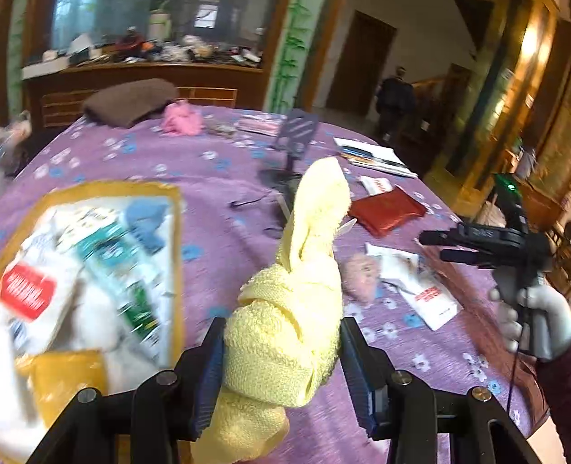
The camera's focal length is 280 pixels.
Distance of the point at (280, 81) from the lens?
136.0 cm
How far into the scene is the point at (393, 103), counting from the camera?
279.5 cm
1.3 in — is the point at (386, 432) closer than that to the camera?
no
